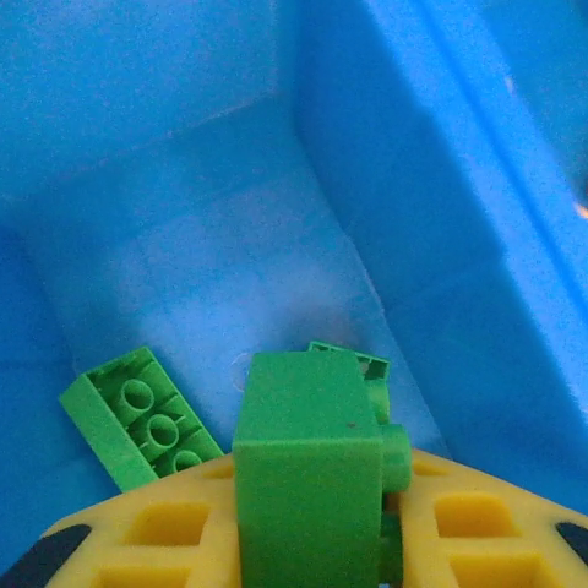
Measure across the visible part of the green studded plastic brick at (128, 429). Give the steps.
Real size ≈ 3.6 cm
Opposite edges: (96, 452), (181, 394)
Apparent size = √((181 − 96)² + (452 − 394)²) = 103 px
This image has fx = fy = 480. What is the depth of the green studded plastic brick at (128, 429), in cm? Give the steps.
Depth = focal length × real size ÷ apparent size = 480 × 3.6 ÷ 103 = 16.8 cm
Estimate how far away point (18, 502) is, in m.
0.131
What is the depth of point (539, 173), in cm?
10.2
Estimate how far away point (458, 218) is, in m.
0.111
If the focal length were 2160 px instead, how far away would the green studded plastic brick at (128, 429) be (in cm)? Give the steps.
Depth = focal length × real size ÷ apparent size = 2160 × 3.6 ÷ 103 = 75.5 cm
